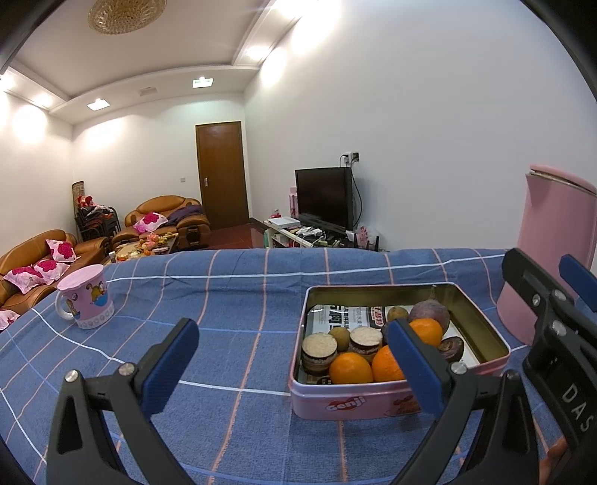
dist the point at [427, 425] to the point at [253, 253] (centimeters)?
Approximately 32 cm
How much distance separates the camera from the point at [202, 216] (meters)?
Approximately 3.25 m
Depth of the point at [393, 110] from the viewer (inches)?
Approximately 43 in
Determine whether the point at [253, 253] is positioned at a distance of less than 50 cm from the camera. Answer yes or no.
Yes
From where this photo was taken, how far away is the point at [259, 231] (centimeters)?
Approximately 399 cm
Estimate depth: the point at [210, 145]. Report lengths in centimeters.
Approximately 378 cm
